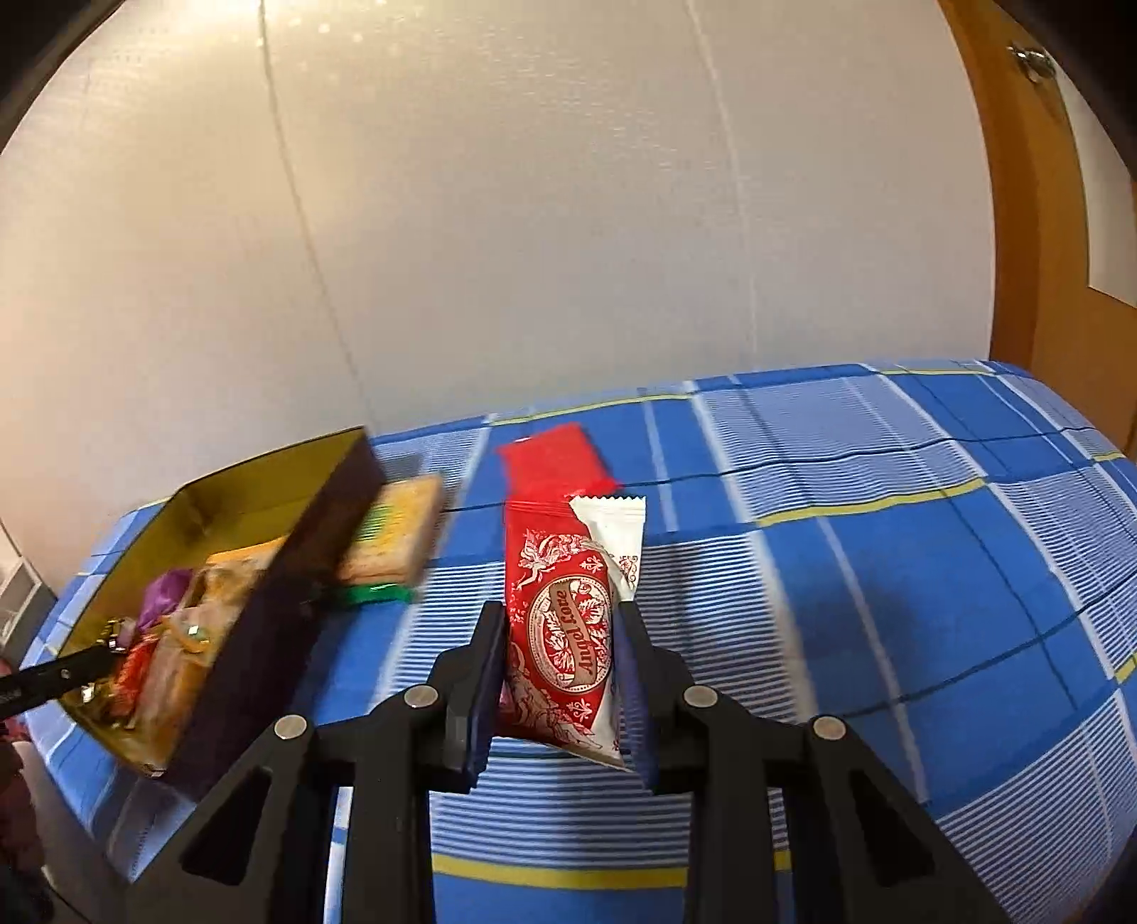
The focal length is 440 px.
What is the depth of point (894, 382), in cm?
28.1
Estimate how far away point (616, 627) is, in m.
0.113
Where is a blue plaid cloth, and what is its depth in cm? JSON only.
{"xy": [887, 568], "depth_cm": 16.1}
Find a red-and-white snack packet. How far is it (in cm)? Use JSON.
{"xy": [561, 626], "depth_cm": 11.6}
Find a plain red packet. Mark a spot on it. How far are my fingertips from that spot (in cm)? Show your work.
Where the fingertips would meet: at (563, 615), depth ≈ 12.9 cm
Plain red packet: at (551, 463), depth ≈ 27.1 cm
Forward = object depth − fingertip depth = 27.1 − 12.9 = 14.2 cm
Right of the fingertips ≈ -0.6 cm
Down from the fingertips ≈ -5.6 cm
Distance = √(forward² + right² + down²) = √(14.2² + (-0.6)² + (-5.6)²) = 15.3 cm
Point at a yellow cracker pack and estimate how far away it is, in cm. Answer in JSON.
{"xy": [391, 539], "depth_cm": 23.7}
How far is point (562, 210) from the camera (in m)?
0.316
